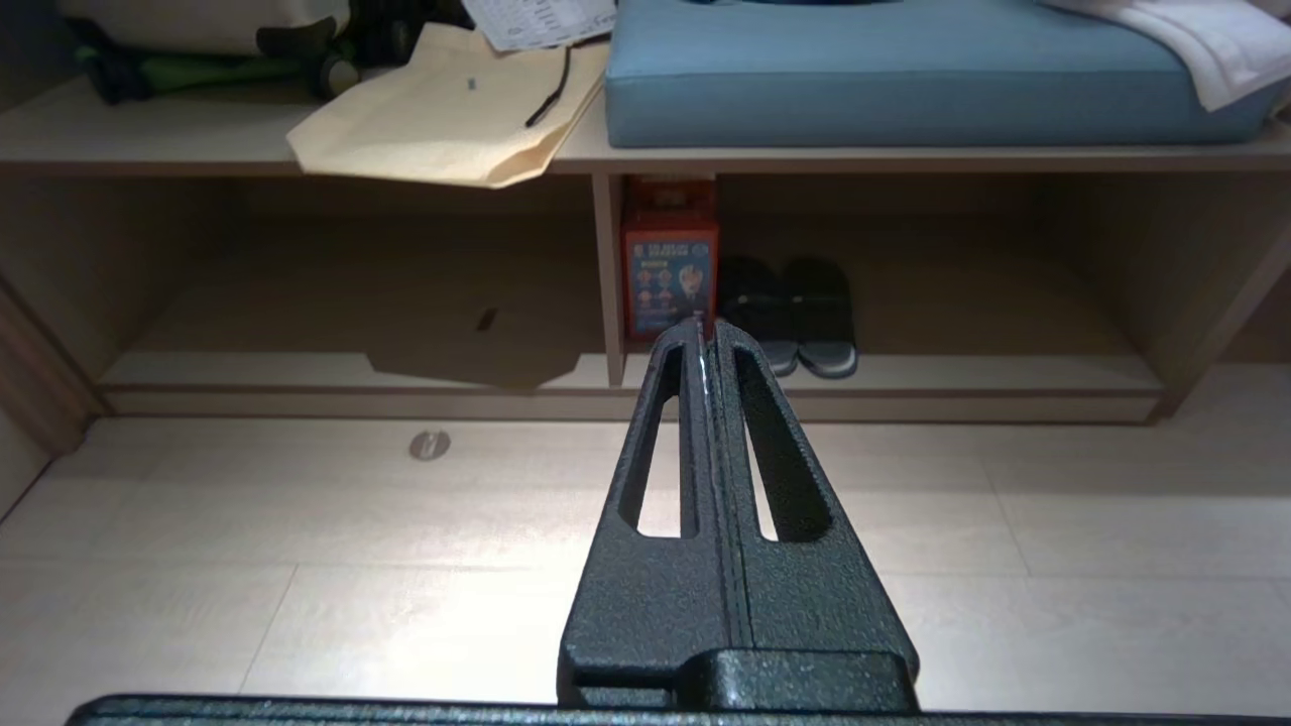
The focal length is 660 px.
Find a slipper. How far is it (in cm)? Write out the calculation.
Position in the image: (818, 290)
Endpoints: (792, 322), (851, 313)
Span in pixels = √((851 - 792)² + (322 - 313)²) = 60 px
True span ≈ 9.6 cm
Distance = focal length · true span / span in pixels = 660 · 9.6 / 60 = 105.6 cm
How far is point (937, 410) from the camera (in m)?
0.968
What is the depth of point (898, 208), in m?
1.273
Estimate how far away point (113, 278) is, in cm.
100.6
